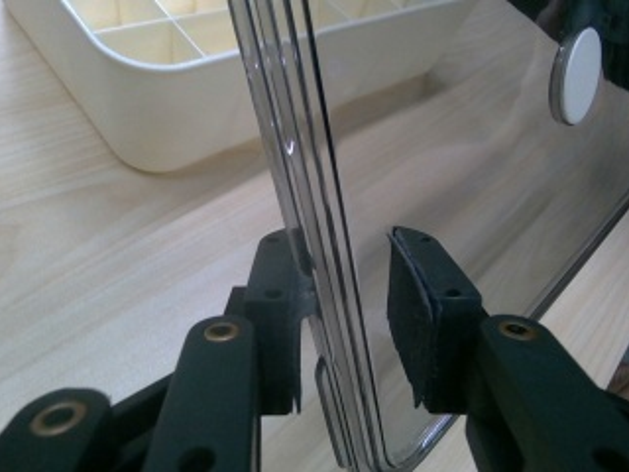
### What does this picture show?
The dark jaws of a gripper are on either side of a clear plastic piece standing on a light wood-grain surface, with a cream divided container behind it.

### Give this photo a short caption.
Gripper around a clear plastic panel

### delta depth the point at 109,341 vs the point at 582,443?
5.3 inches

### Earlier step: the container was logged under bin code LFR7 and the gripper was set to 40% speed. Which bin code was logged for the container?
LFR7

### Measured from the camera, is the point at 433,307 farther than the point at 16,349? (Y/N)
N

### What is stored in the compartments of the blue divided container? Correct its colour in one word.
Cream

